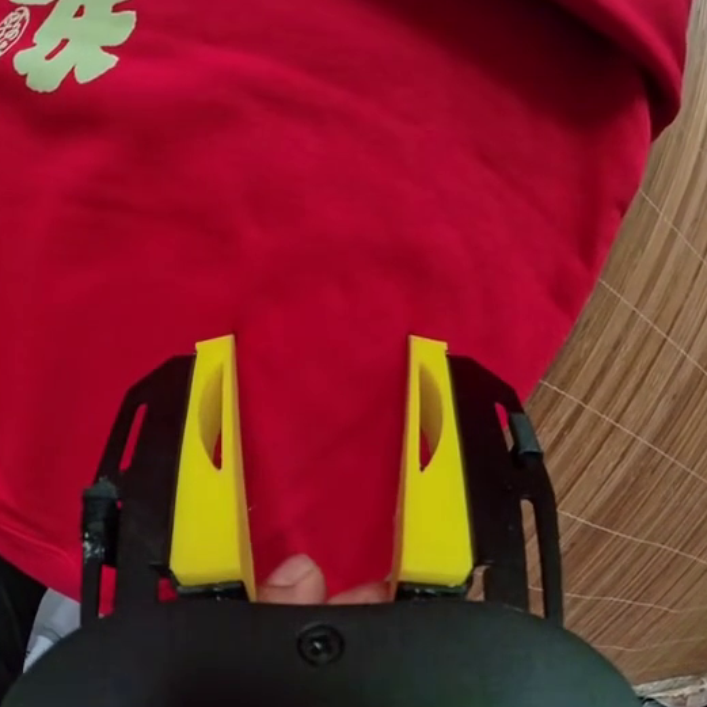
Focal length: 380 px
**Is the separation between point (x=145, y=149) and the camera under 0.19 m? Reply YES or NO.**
YES

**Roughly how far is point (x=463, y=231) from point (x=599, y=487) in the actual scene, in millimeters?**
About 170 mm.

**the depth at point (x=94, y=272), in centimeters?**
Depth: 13.4 cm.

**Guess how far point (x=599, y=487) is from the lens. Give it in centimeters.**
It's about 19.2 cm away.

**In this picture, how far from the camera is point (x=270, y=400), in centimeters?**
About 15.4 cm.

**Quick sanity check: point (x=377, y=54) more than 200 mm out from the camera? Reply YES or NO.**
NO

